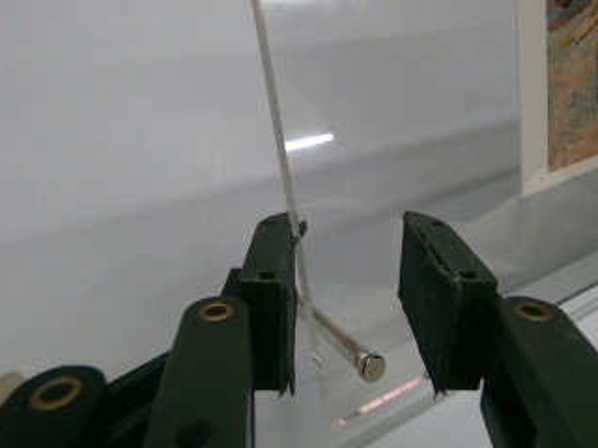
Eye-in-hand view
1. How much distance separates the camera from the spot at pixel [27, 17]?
27.4 cm
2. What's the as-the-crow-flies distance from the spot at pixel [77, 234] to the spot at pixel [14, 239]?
2.4 cm
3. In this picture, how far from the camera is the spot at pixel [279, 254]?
8.7 cm
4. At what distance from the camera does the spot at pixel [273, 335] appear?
7.9 cm
